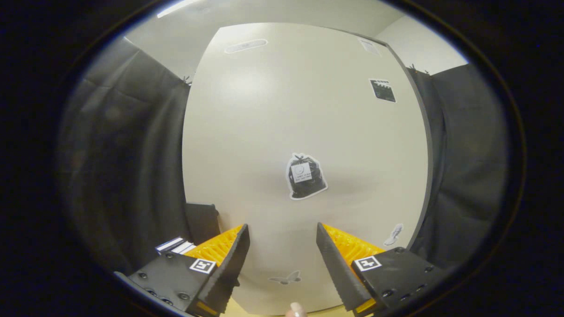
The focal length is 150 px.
The spot at (x=294, y=87) lies at roughly 163 mm from the camera.
The spot at (x=219, y=245) is at a depth of 94 mm.
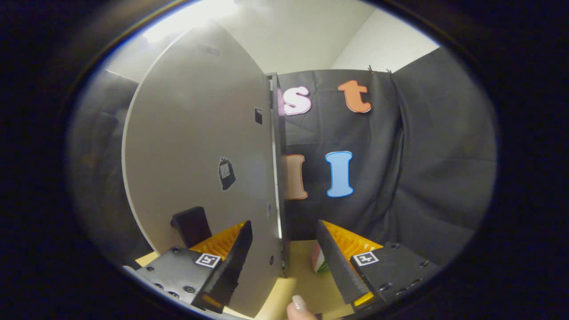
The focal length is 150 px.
The spot at (x=298, y=62) lies at roughly 1385 mm from the camera.
The spot at (x=331, y=182) is at a depth of 738 mm.
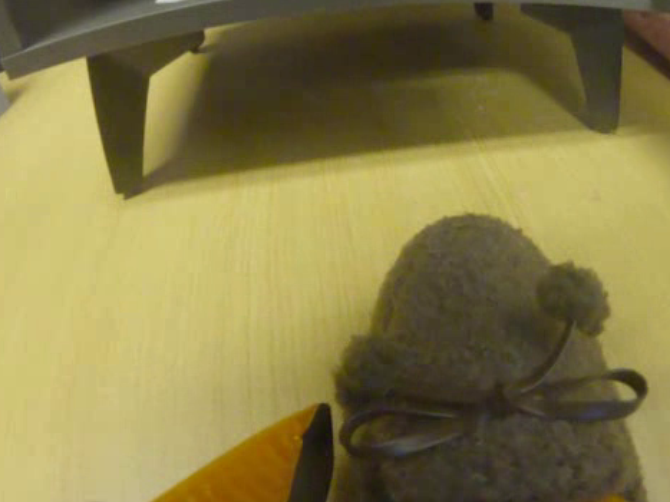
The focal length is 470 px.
The spot at (x=178, y=406) lies at roughly 186 mm from the camera.
The spot at (x=438, y=20) is at a depth of 419 mm.
